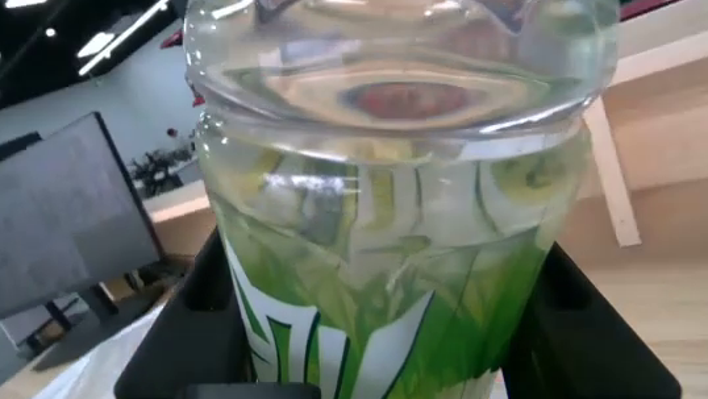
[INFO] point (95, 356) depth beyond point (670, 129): 12.2 cm
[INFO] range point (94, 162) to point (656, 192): 86.4 cm
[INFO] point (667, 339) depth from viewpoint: 33.8 cm
